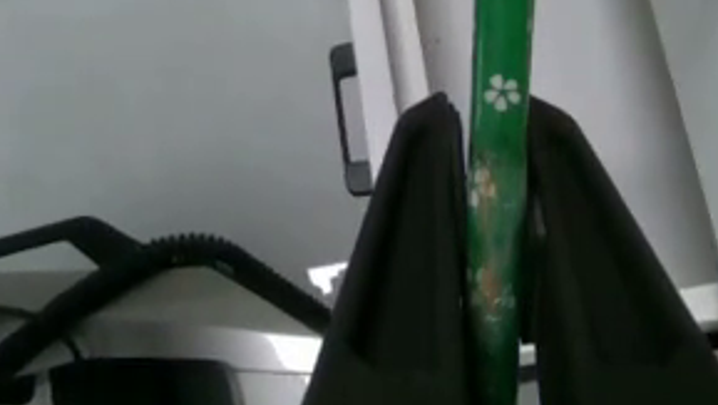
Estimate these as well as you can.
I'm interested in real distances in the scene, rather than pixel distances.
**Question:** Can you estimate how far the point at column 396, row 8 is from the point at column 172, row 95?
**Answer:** 23.5 in

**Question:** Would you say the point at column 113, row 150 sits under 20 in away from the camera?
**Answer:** no

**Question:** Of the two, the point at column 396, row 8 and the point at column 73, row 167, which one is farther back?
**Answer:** the point at column 73, row 167

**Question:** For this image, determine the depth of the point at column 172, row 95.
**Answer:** 40.8 in

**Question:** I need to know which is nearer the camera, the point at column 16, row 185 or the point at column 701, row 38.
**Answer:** the point at column 701, row 38

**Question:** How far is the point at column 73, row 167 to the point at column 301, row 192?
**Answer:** 11.6 in

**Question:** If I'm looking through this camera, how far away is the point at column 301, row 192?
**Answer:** 38.5 in

